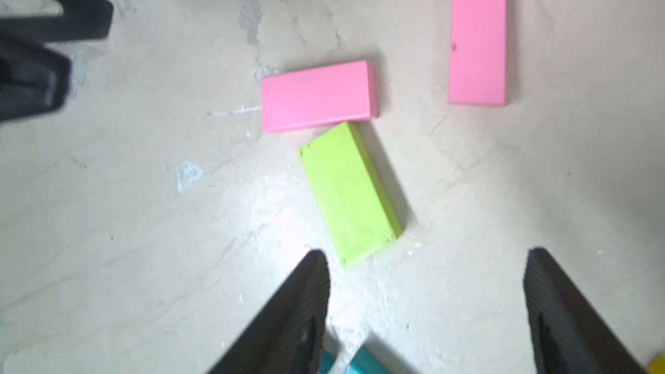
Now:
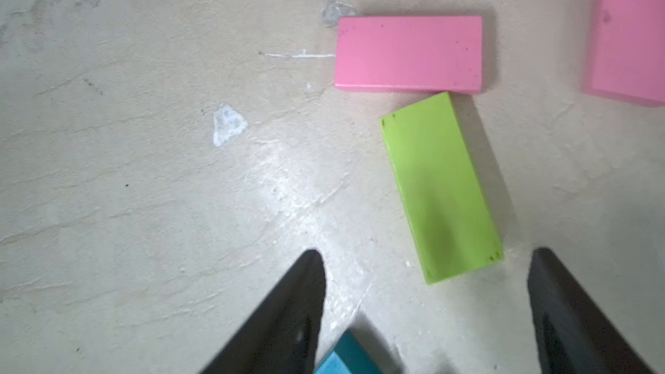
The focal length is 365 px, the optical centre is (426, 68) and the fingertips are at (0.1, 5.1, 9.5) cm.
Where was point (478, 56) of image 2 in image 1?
[366, 90]
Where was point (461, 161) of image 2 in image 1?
[362, 172]
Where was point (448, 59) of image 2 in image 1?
[346, 96]
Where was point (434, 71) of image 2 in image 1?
[336, 106]
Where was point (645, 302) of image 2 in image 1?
[511, 255]
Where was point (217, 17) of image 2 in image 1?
[172, 91]
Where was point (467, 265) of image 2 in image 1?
[370, 248]
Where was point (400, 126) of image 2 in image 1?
[314, 153]
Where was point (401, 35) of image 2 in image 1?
[310, 84]
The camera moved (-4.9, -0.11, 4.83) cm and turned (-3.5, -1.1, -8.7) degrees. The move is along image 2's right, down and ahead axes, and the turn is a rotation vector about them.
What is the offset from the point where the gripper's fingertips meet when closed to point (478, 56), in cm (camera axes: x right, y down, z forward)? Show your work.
Match in image 1: (366, 90)
Lens distortion: small
Corrected for the turn = (366, 90) rotated by (3.5, 1.1, 8.7) degrees = (372, 59)
Disparity in x = 372 - 478 = -106 px
Pixels from centre = 372 - 426 = -54 px
Depth = (focal length * move right - pixels from centre * move ahead) / disparity = (365 * (-4.9) - (-54) * 4.83) / (-106) = (-1788.5 - (-260.82)) / (-106) = -1527.68 / (-106) = 14.4 cm
Right of the camera = (x - centre x) * depth / focal length = (478 - 426) * 14.4 / 365 = 2.1 cm
Down from the camera = (y - centre y) * depth / focal length = (56 - 68) * 14.4 / 365 = -0.5 cm
Offset = (right, down, depth) - fingertips = (2.1, -0.5, 14.4) - (0.1, 5.1, 9.5) = (2.0, -5.6, 4.9) cm
Is that point where the fingertips would close? no
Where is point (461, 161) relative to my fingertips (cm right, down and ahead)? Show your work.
Match in image 1: (362, 172)
Lens distortion: small
Corrected for the turn = (362, 172) rotated by (3.5, 1.1, 8.7) degrees = (357, 138)
Disparity in x = 357 - 461 = -104 px
Pixels from centre = 357 - 426 = -69 px
Depth = (focal length * move right - pixels from centre * move ahead) / disparity = (365 * (-4.9) - (-69) * 4.83) / (-104) = (-1788.5 - (-333.27)) / (-104) = -1455.23 / (-104) = 14.0 cm
Right of the camera: about 1.3 cm
Down from the camera: about 3.3 cm
Offset = (right, down, depth) - fingertips = (1.3, 3.3, 14.0) - (0.1, 5.1, 9.5) = (1.2, -1.8, 4.5) cm
Is that point where the fingertips would close? no
